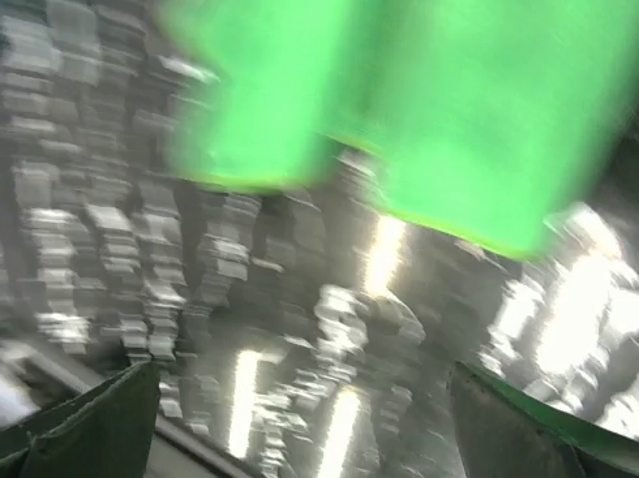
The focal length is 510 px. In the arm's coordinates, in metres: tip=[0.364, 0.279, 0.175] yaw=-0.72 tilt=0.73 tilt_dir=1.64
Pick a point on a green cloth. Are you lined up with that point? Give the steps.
Green cloth: pixel (489, 98)
Going straight down, the gripper lands at: (462, 247)
Error right in the image ≈ 0.017 m
Error up in the image ≈ 0.075 m
Image right, in the arm's axes = (cos(yaw), sin(yaw)) = (cos(-0.72), sin(-0.72)) = (0.752, -0.659)
Image up, in the arm's axes = (-sin(yaw), cos(yaw)) = (0.659, 0.752)
Move = error right × image right + error up × image up = 0.017 × (0.752, -0.659) + 0.075 × (0.659, 0.752) = (0.062, 0.045) m
Goal = tip + move = (0.364, 0.279) + (0.062, 0.045) = (0.426, 0.324) m
Distance to move = √(0.062² + 0.045²) = 0.077 m
Lined up (within 0.02 m)? 0.077 ≥ 0.02, so no
